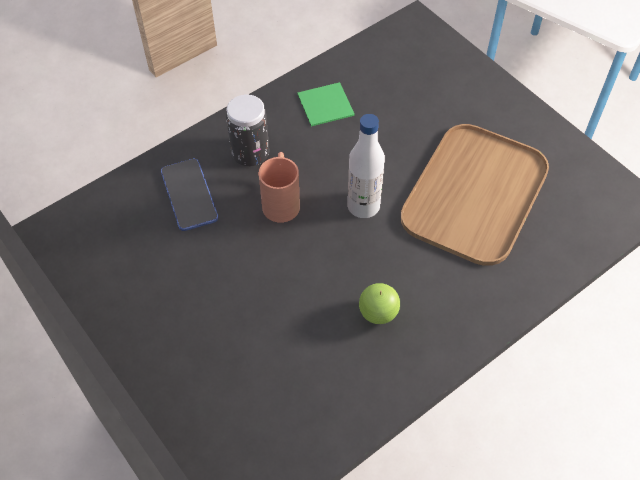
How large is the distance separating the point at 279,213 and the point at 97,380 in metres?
0.602

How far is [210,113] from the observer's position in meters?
2.813

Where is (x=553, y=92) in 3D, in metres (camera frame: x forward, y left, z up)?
(2.859, -0.794, 0.502)

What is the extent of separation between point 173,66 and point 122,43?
0.234 m

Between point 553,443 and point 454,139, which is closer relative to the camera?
point 454,139

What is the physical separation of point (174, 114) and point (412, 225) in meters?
1.505

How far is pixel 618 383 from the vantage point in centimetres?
227.5

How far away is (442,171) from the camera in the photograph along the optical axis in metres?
1.581

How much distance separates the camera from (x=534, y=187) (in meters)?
1.560

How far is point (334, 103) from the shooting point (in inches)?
65.91

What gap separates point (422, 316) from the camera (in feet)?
4.645

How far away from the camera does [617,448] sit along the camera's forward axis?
217.6 centimetres

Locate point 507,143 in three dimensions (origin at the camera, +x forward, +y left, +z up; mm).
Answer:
(1618, -361, 186)

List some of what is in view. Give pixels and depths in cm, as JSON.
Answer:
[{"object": "bottle", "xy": [366, 170], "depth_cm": 141.0}, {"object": "tray", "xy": [475, 194], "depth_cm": 155.1}]

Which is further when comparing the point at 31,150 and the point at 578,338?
the point at 31,150

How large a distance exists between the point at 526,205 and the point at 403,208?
0.745 ft

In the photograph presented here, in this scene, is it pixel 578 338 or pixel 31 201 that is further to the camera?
pixel 31 201

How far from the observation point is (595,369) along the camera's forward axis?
7.538 ft
